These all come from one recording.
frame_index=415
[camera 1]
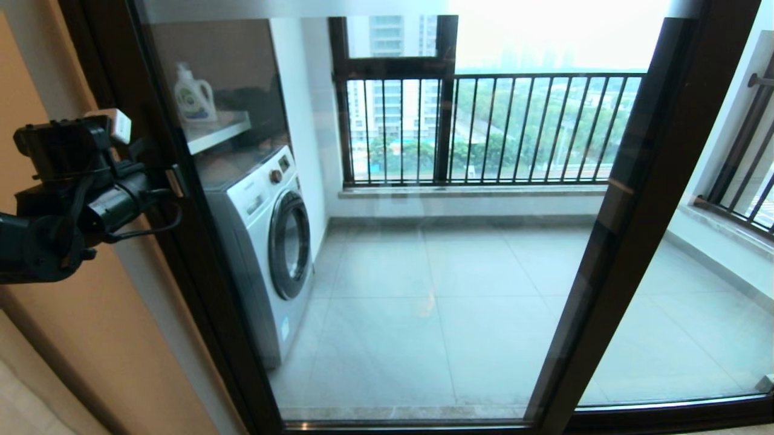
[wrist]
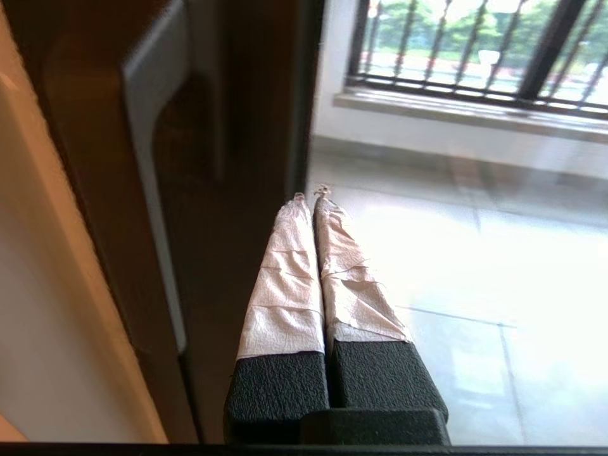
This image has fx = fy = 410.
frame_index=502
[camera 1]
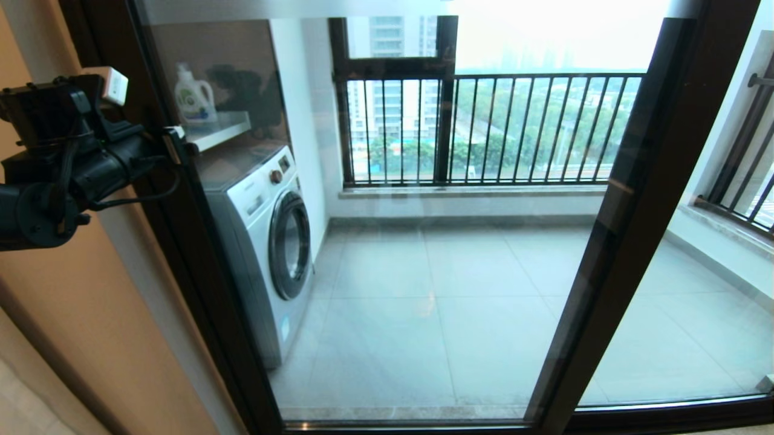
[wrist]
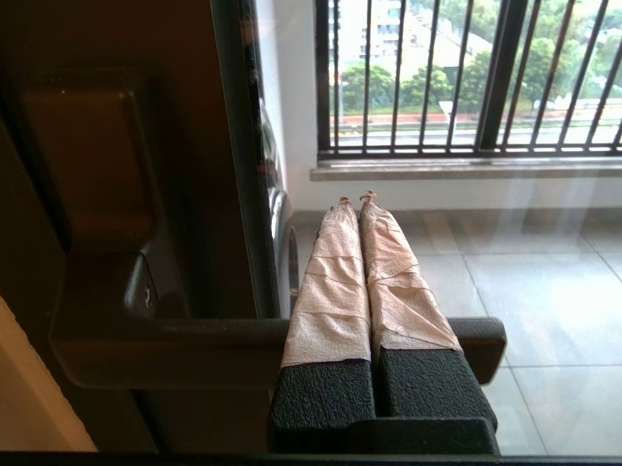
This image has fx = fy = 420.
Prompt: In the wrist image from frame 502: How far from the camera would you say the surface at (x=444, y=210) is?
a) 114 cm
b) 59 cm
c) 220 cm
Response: c

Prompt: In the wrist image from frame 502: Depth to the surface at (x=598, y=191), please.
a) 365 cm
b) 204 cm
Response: b

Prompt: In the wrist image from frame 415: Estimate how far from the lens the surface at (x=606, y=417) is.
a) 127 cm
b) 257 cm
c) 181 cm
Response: a

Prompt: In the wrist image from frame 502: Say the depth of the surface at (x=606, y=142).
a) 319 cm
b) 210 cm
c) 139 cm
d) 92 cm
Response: b

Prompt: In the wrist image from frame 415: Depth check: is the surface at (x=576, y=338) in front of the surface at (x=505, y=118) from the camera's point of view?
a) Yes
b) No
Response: a

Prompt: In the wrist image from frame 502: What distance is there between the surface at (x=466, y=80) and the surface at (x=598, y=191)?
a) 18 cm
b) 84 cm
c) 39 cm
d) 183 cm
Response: b

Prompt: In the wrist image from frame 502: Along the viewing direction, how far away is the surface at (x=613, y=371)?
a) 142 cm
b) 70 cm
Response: a

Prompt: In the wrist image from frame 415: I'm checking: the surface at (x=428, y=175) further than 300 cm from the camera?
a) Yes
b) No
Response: b

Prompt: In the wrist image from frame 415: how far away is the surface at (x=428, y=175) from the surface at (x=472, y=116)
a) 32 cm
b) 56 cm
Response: a

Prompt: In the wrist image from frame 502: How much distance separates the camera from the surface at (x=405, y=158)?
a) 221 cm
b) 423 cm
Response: a

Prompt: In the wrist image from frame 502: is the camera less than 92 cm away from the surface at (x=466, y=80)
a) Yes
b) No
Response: b

